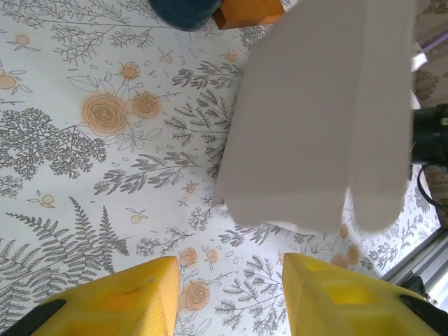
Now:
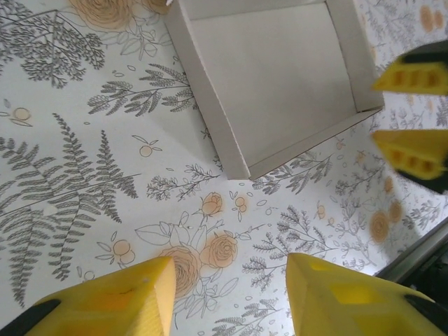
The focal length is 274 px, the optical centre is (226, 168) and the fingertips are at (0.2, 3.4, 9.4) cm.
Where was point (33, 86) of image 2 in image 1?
[57, 179]
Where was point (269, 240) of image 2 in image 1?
[237, 285]
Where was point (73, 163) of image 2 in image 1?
[81, 232]
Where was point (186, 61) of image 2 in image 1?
[166, 149]
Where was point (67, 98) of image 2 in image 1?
[79, 185]
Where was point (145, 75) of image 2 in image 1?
[135, 163]
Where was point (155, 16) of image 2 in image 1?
[143, 120]
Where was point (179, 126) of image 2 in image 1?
[161, 198]
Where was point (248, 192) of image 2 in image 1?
[218, 246]
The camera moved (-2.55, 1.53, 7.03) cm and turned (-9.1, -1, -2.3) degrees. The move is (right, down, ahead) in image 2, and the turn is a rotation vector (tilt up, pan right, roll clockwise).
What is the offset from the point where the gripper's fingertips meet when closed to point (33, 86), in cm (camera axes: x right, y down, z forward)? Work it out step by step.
Same point in image 1: (57, 179)
Lens distortion: small
Without the rotation = (57, 179) rotated by (9.1, 1, 2.3) degrees = (63, 129)
Parallax in y = 129 - 86 = 43 px
Pixels from centre = 129 - 168 = -39 px
Depth = (focal length * move down - pixels from centre * move ahead) / parallax = (274 * 1.53 - (-39) * 7.03) / 43 = (419.22 - (-274.17)) / 43 = 693.39 / 43 = 16.1 cm
Right of the camera ≈ -11.5 cm
Down from the camera ≈ -4.9 cm
From the fingertips = (right, down, depth) - fingertips = (-11.5, -4.9, 16.1) - (0.2, 3.4, 9.4) = (-11.7, -8.3, 6.7) cm
Between the fingers? no
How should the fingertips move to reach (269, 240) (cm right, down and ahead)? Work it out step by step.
Same point in image 1: (237, 285)
Lens distortion: small
Without the rotation = (237, 285) rotated by (9.1, 1, 2.3) degrees = (237, 237)
Parallax in x = 237 - 269 = -32 px
Pixels from centre = 237 - 226 = 11 px
Depth = (focal length * move right - pixels from centre * move ahead) / parallax = (274 * (-2.55) - 11 * 7.03) / (-32) = (-698.7 - 77.33) / (-32) = -776.03 / (-32) = 24.3 cm
Right of the camera = (x - centre x) * depth / focal length = (269 - 226) * 24.3 / 274 = 3.8 cm
Down from the camera = (y - centre y) * depth / focal length = (240 - 168) * 24.3 / 274 = 6.4 cm
From the fingertips = (right, down, depth) - fingertips = (3.8, 6.4, 24.3) - (0.2, 3.4, 9.4) = (3.6, 3.0, 14.9) cm
Between the fingers? no
